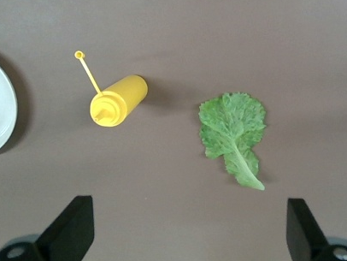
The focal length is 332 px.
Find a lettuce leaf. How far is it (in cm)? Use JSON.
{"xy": [232, 127], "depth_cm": 54.7}
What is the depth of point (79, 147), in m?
0.579
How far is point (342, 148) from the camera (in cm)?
57.5
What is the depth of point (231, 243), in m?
0.611
